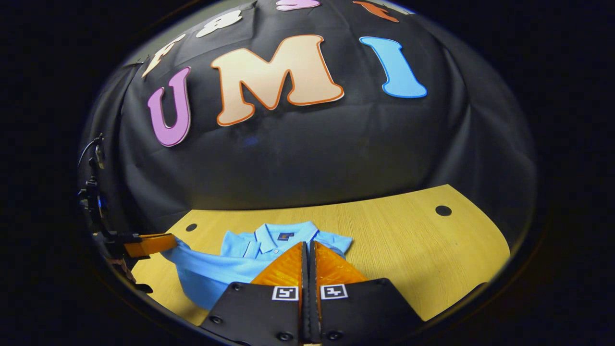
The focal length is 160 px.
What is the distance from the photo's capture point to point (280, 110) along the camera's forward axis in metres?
0.341

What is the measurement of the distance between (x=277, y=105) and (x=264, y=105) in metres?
0.035

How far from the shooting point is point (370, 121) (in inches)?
13.76

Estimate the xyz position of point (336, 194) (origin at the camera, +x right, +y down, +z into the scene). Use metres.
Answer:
(0.086, 0.059, 0.452)

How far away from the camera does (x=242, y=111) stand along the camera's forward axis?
338 mm

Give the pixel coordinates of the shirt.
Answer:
(215, 269)

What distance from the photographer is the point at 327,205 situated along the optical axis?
18.25 inches

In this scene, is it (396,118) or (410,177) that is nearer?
(396,118)

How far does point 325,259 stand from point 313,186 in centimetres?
33.8

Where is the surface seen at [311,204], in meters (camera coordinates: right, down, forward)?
(0.010, 0.097, 0.472)

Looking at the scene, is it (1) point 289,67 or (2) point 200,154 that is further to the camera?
(2) point 200,154

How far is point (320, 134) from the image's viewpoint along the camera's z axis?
0.368m

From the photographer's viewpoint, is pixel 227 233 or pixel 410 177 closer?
pixel 227 233

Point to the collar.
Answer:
(283, 235)

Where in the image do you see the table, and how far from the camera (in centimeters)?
[409,249], 23.8 centimeters

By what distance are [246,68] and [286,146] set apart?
289 mm

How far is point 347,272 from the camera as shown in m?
0.082

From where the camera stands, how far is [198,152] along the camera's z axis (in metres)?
0.393

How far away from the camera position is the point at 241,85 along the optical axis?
12.22 inches

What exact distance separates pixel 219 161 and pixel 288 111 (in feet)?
0.858
